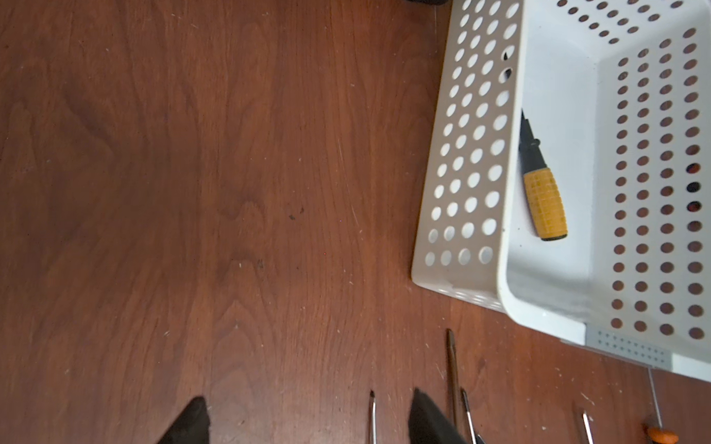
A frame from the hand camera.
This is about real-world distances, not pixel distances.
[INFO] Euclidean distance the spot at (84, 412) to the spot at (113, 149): 12.6 centimetres
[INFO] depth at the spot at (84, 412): 15.8 centimetres
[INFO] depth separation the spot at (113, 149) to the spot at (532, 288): 13.6 centimetres
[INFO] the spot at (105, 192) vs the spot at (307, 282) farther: The spot at (307, 282)
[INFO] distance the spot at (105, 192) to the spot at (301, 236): 11.3 centimetres
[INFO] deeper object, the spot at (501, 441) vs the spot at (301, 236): The spot at (501, 441)
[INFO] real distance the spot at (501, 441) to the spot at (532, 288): 11.2 centimetres
